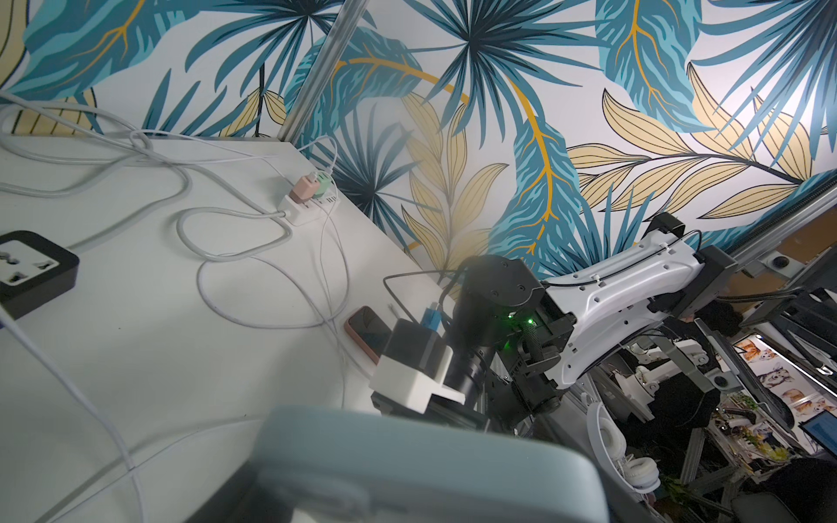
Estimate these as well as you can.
How far should the end effector advance along its axis to be level with the phone?
32.9 cm
Is the phone positioned to the left or right of the gripper in this frame?
left
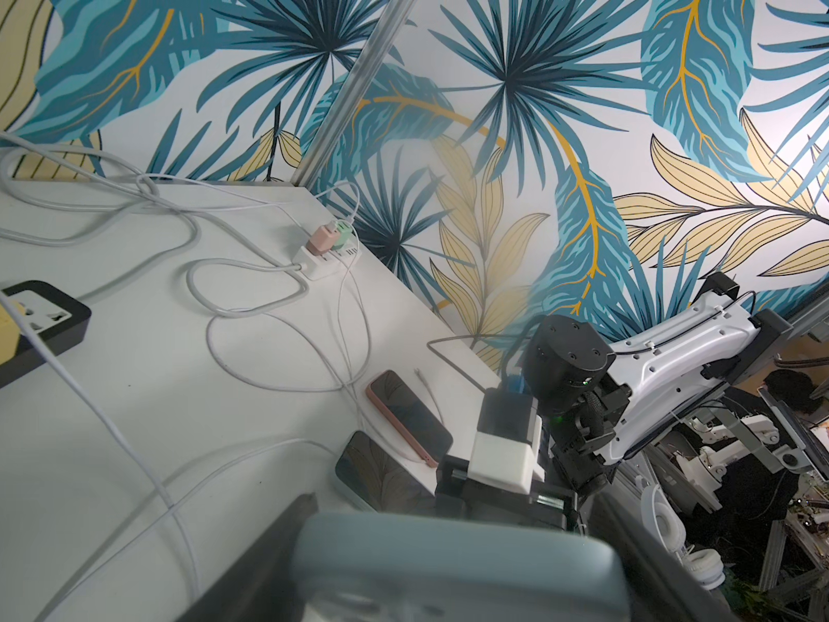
How far should the end effector advance along its axis to be level with the phone at [407, 413]?
33.9 cm
Is the phone at [407, 413] positioned to the left or right of the gripper in this frame?
left
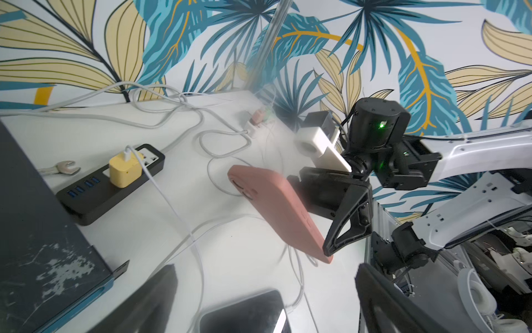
How far should the end effector advance along its axis to be level with the pink-cased phone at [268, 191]?
7.4 cm
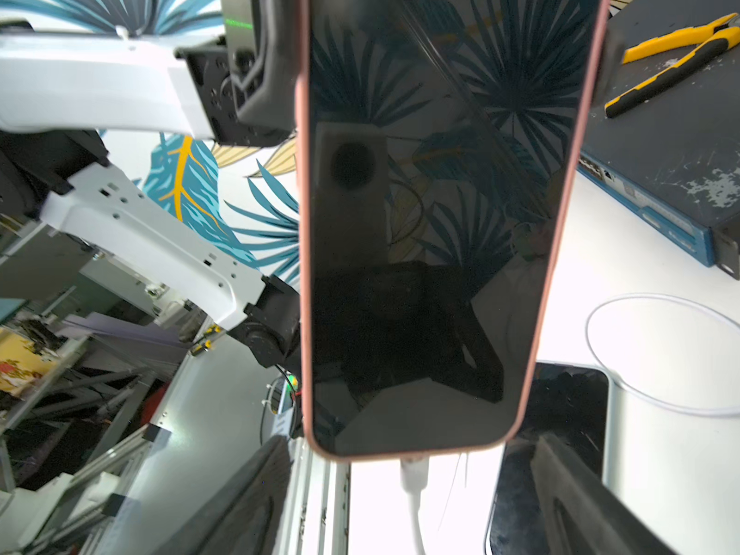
How far should the end effector advance along its axis to be level with the pink-cased phone?
3.0 cm
